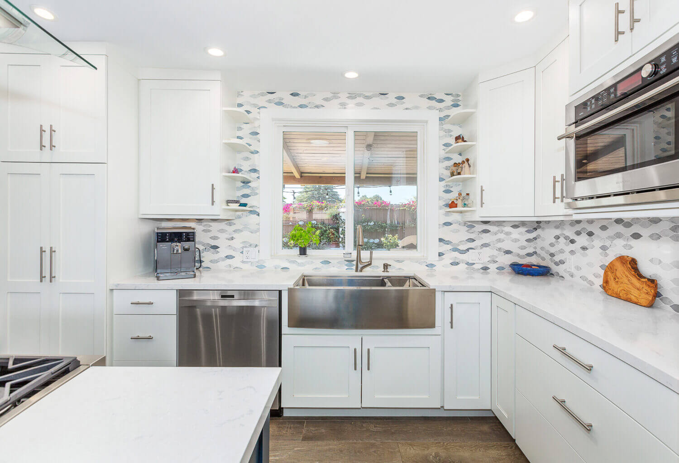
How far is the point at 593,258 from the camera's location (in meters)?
2.05

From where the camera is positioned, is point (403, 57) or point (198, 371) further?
point (403, 57)

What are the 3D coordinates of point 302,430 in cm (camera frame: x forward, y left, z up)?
(201, 23, -124)

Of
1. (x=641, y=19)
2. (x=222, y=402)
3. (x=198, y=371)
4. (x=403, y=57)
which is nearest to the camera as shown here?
(x=222, y=402)

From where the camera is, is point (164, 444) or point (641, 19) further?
point (641, 19)

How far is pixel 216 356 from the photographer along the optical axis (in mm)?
2100

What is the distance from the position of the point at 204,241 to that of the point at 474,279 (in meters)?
2.17

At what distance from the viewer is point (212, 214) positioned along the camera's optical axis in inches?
95.2

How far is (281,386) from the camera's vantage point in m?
2.11

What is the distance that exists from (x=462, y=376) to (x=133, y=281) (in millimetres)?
2239

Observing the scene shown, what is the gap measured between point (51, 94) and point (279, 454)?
8.45ft

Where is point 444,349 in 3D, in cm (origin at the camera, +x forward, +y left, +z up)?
(209, -68, -76)

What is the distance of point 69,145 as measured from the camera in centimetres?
202

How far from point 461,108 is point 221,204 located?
2.12 m

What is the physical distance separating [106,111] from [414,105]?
2.27 meters

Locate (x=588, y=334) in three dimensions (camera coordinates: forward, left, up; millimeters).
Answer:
(1192, -920, -382)

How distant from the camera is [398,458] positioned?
1779 mm

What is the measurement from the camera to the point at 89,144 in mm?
2029

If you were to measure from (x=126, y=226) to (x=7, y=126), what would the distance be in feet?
2.86

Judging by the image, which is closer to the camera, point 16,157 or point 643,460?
point 643,460

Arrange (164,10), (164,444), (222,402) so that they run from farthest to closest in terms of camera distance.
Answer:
(164,10) > (222,402) > (164,444)

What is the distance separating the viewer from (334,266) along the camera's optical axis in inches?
109

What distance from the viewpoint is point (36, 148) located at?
6.55ft
